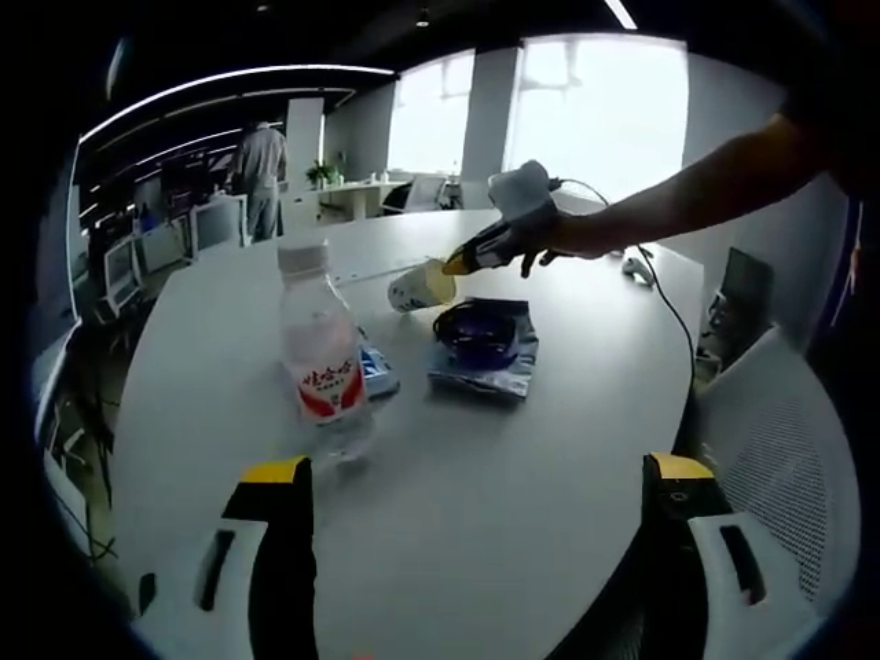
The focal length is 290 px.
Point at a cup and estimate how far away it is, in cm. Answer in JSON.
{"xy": [422, 288], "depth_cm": 38.2}
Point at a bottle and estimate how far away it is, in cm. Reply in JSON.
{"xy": [319, 329], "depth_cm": 15.4}
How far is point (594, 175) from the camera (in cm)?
209.4
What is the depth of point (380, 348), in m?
0.355
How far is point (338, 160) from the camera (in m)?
4.782
